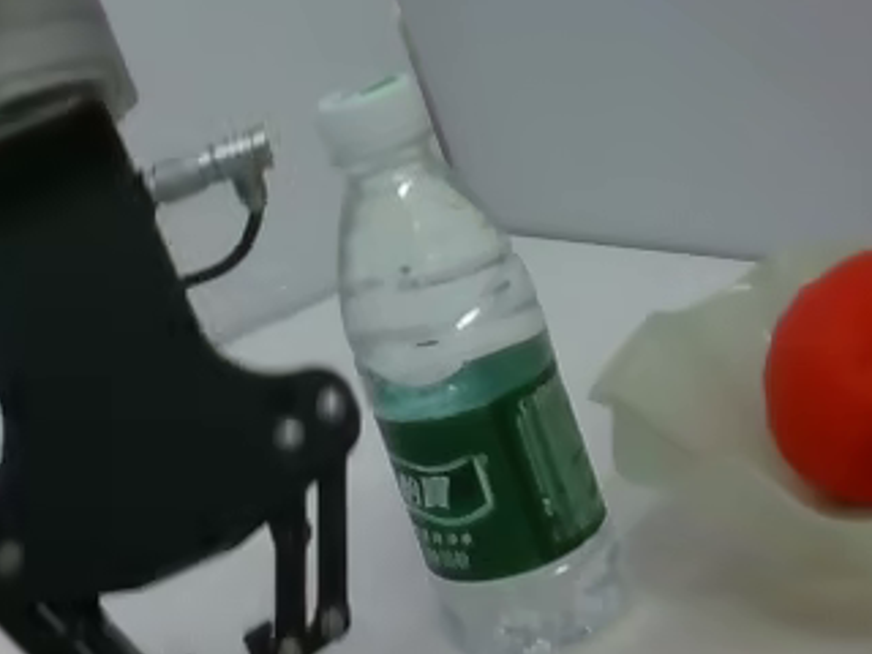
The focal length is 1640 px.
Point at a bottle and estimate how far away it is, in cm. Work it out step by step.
Position in the image: (461, 418)
Opposite edges: (368, 92), (550, 648)
Size in the image = sqrt((550 - 368)**2 + (648 - 92)**2) = 585 px
Actual size ~ 17.6 cm
Distance = focal length * actual size / size in the image = 1640 * 17.6 / 585 = 49.3 cm
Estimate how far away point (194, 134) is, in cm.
95.9
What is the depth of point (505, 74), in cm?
93.0
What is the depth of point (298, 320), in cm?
95.6
